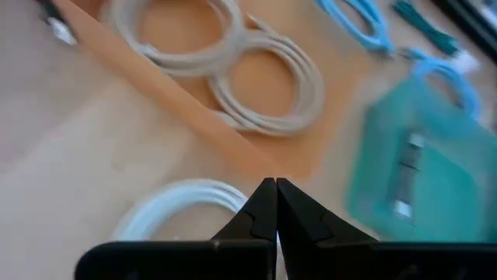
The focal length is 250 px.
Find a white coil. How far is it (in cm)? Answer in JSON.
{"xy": [175, 204], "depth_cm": 20.8}
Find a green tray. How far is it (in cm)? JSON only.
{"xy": [439, 179], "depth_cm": 36.6}
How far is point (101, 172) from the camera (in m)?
0.21
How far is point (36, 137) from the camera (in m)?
0.20
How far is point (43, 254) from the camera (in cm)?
17.8
